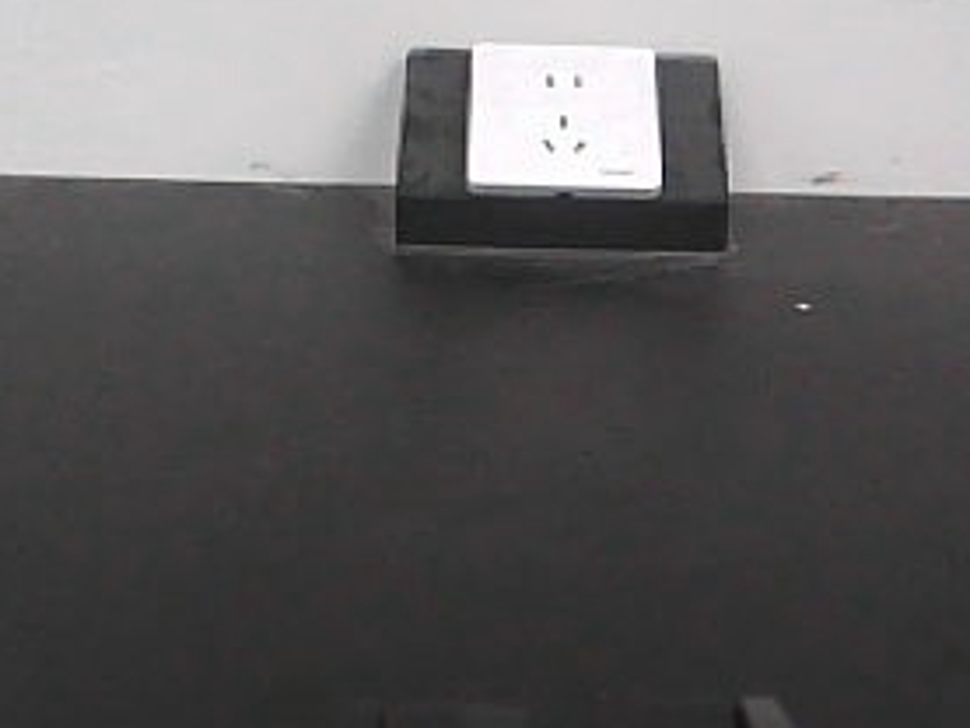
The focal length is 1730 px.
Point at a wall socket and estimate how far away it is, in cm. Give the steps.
Pixel: (562, 124)
Edge pixels: (467, 119), (656, 119)
Apparent size = 656 - 467 = 189 px
Real size ≈ 8.5 cm
Distance = focal length * real size / apparent size = 1730 * 8.5 / 189 = 77.8 cm
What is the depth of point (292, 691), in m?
0.441
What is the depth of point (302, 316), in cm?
67.6
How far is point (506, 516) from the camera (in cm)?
53.3
